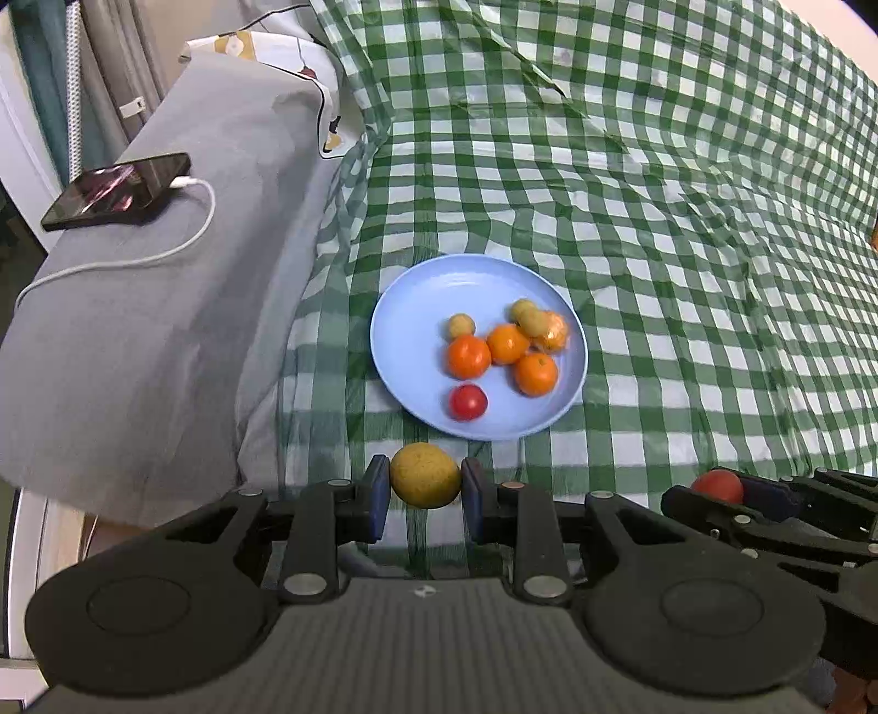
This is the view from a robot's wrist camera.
**Question:** To pick up the blue plate, how wide is it across?
A: 12.6 cm
B: 19.7 cm
C: 47.9 cm
D: 30.7 cm
**Answer:** B

**Question:** Which one's further back, the round yellow fruit seen at x=425, y=477 or the blue plate?
A: the round yellow fruit
B: the blue plate
**Answer:** B

